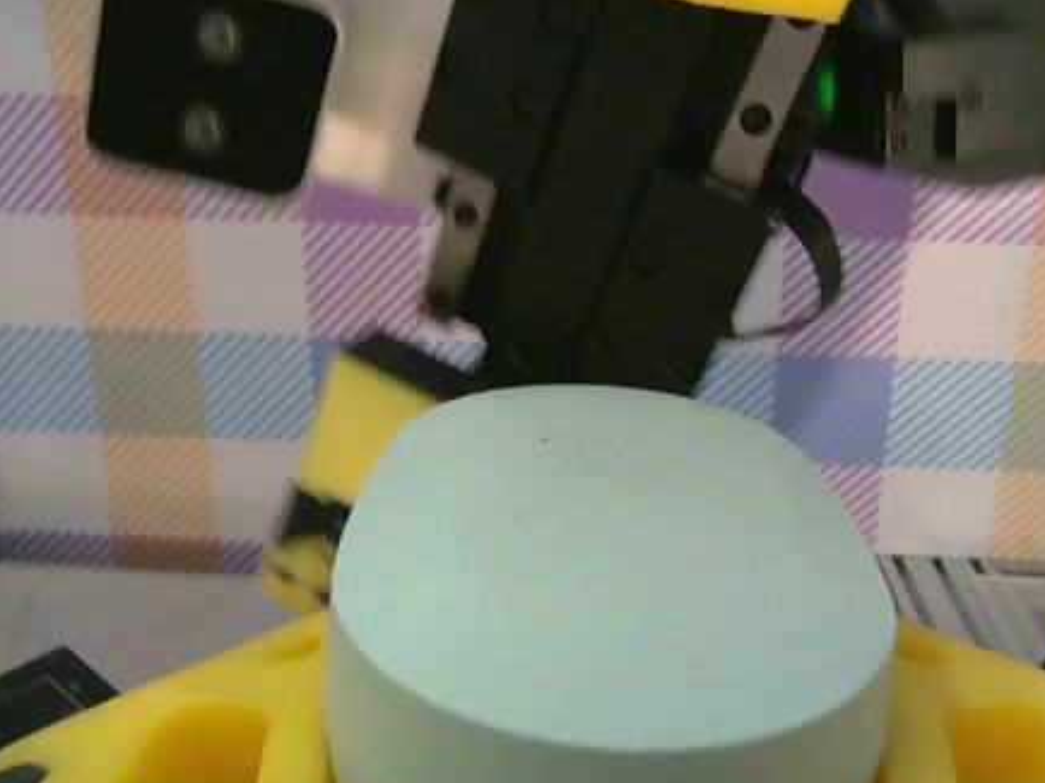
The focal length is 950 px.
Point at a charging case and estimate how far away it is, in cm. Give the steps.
Pixel: (612, 639)
Endpoints: (328, 633), (894, 633)
Span in pixels = 894 - 328 = 566 px
Real span ≈ 3.6 cm
Distance = focal length * real span / span in pixels = 950 * 3.6 / 566 = 6.0 cm
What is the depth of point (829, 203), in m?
0.669
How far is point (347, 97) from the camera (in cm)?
18.8
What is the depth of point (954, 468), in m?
0.718
